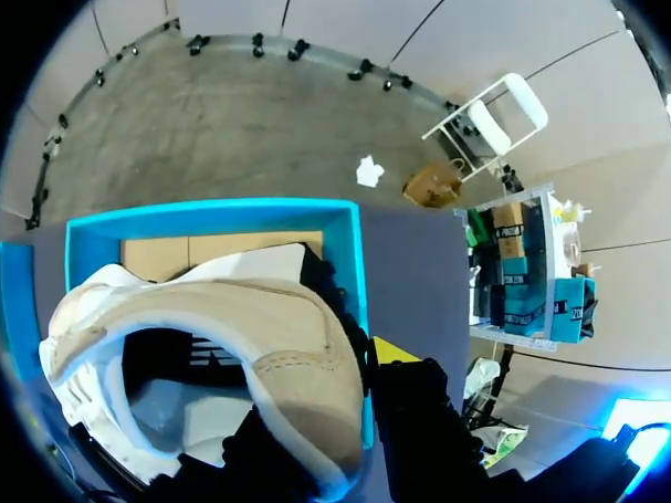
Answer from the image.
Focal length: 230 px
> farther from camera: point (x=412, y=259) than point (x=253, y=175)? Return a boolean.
false
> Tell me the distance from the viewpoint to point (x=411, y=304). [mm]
405
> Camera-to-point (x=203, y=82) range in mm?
1029
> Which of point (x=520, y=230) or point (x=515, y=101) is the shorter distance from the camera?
point (x=520, y=230)
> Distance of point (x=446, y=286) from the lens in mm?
431
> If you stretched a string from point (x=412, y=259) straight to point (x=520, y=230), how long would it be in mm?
939
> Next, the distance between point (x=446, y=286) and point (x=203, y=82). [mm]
1707
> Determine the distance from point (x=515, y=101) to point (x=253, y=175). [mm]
1887
